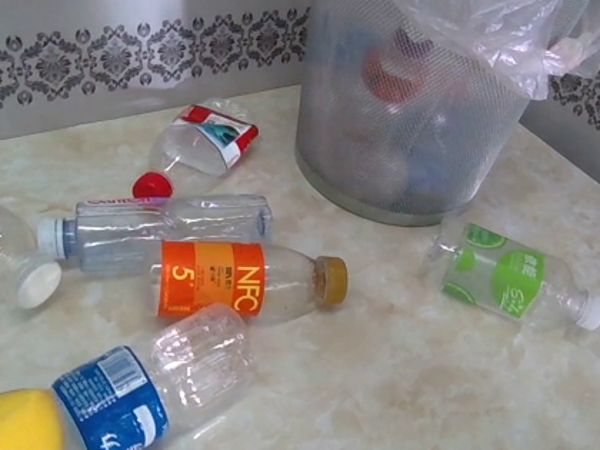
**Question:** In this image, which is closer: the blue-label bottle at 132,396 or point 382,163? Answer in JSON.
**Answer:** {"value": "blue-label bottle at 132,396"}

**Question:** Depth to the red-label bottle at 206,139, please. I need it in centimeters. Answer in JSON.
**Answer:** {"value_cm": 55.6}

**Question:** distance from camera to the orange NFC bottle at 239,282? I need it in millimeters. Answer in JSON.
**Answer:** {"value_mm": 420}

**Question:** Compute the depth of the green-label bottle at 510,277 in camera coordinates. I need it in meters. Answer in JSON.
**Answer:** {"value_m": 0.470}

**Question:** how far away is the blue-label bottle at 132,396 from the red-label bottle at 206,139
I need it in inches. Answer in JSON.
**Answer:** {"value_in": 11.3}

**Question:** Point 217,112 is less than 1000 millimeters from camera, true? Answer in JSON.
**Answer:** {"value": true}

